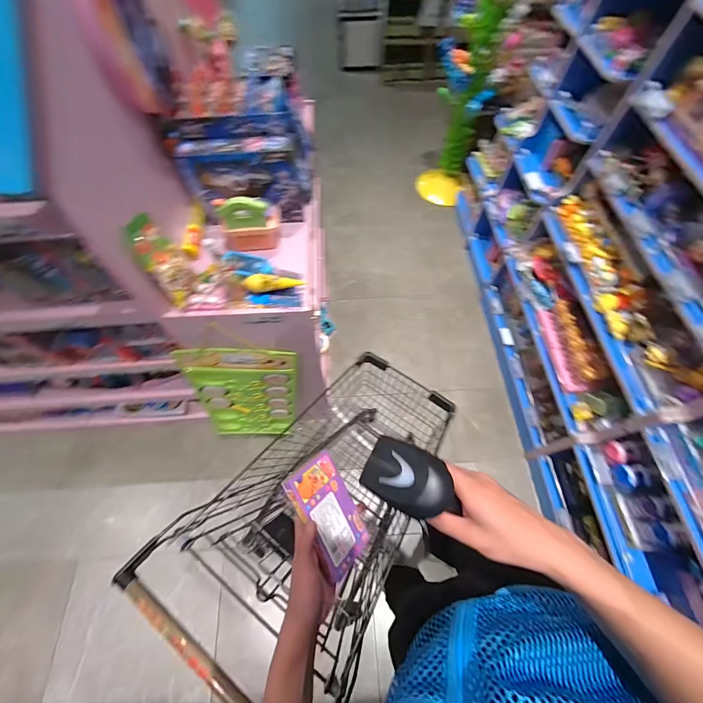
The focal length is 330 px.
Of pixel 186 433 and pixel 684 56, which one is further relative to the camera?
pixel 186 433

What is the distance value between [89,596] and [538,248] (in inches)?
90.41

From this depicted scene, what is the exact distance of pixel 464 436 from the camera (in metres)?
1.526

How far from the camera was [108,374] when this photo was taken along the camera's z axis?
1095 millimetres

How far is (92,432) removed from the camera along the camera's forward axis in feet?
4.971

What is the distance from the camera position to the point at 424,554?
4.310 ft

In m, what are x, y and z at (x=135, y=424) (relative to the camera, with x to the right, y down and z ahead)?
(-0.993, 0.334, 1.506)

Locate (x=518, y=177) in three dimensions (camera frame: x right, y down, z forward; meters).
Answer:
(0.779, -0.809, 1.525)

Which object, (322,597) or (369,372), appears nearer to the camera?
(322,597)

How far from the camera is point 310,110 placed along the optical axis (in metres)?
1.106

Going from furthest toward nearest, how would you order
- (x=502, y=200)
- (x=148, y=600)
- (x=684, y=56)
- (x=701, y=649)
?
(x=502, y=200), (x=684, y=56), (x=148, y=600), (x=701, y=649)

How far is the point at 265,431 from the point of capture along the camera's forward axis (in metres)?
1.359

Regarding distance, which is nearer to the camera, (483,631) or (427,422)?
(483,631)

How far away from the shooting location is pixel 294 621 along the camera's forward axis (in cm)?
38.4

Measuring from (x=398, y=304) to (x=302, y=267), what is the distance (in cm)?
104.0

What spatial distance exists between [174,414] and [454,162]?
2.198 metres

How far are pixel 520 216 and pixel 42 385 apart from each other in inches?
82.39

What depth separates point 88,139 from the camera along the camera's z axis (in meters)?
0.563

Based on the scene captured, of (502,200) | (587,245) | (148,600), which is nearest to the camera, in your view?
(148,600)

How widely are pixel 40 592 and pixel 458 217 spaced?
2.736 m

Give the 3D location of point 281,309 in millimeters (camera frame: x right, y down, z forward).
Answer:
(-163, -97, 762)

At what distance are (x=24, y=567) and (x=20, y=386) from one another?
69.9 cm

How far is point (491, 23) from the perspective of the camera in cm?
147.9
